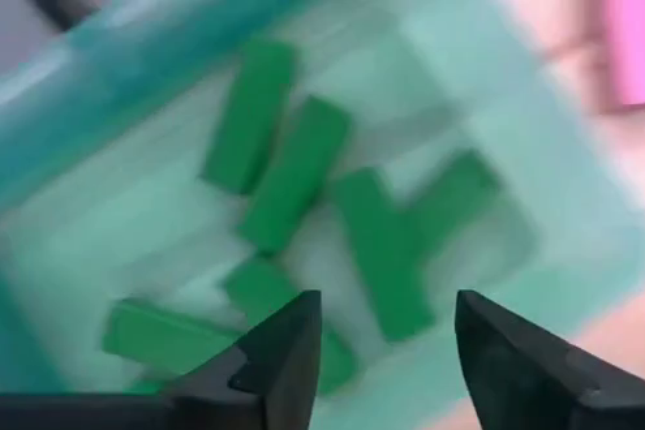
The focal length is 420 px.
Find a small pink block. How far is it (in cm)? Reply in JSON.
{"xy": [636, 18], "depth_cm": 19.5}
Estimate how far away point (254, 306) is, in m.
0.194
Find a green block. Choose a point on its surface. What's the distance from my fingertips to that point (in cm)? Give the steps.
Where the fingertips would meet: pixel (393, 312), depth ≈ 11.0 cm
Green block: pixel (289, 188), depth ≈ 19.1 cm
Forward = object depth - fingertip depth = 19.1 - 11.0 = 8.1 cm
Right of the fingertips ≈ -3.9 cm
Down from the fingertips ≈ -4.2 cm
Distance = sqrt(forward^2 + right^2 + down^2) = sqrt(8.1^2 + (-3.9)^2 + (-4.2)^2) = 9.9 cm
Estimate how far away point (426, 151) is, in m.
0.206
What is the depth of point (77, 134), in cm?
19.4
